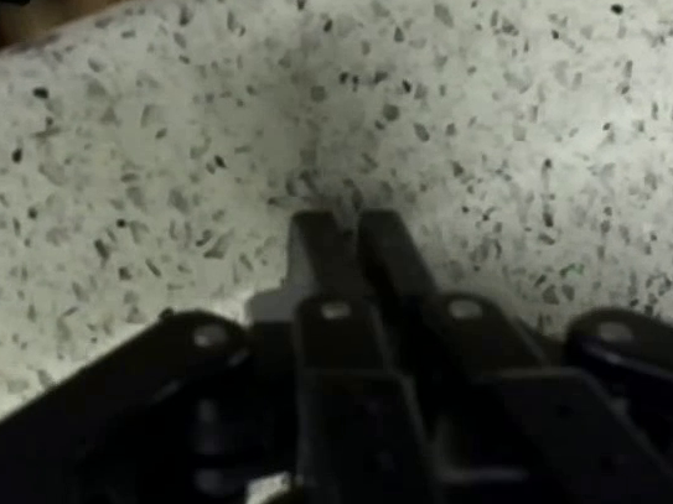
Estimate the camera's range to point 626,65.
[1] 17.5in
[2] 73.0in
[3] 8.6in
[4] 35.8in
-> [3] 8.6in
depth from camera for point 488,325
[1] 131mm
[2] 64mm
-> [1] 131mm
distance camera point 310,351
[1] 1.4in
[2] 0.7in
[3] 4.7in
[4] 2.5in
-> [3] 4.7in
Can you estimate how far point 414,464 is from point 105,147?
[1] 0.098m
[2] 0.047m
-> [1] 0.098m
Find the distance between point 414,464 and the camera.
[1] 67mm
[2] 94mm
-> [2] 94mm
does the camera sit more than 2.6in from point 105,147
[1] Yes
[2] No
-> [1] Yes
